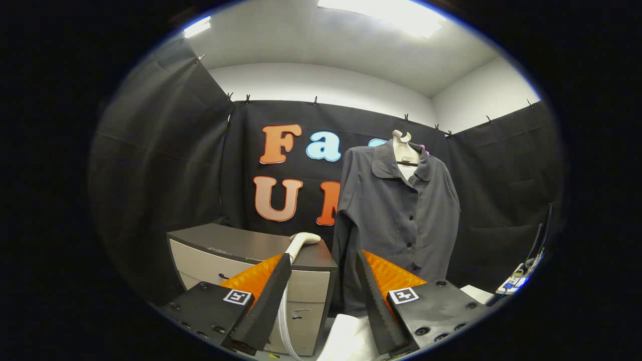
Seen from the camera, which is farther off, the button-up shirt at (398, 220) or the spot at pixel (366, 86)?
The spot at pixel (366, 86)
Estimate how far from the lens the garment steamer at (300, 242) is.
0.534 m
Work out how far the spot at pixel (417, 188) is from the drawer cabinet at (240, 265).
0.625 m
